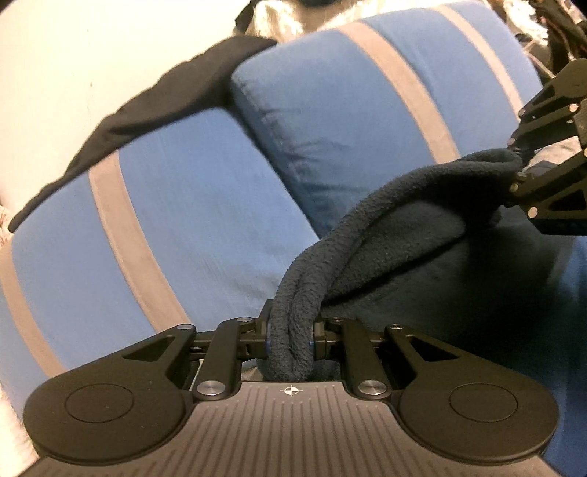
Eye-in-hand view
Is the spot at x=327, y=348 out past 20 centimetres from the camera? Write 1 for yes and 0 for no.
0
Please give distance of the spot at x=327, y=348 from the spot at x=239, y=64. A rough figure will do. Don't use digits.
Thirty-seven centimetres.
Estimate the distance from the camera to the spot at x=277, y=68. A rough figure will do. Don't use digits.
Thirty centimetres.
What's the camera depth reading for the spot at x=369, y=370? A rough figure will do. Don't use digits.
Seven centimetres.
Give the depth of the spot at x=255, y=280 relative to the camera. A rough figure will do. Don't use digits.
Thirty-one centimetres.
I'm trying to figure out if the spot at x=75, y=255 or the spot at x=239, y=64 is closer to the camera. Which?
The spot at x=75, y=255.
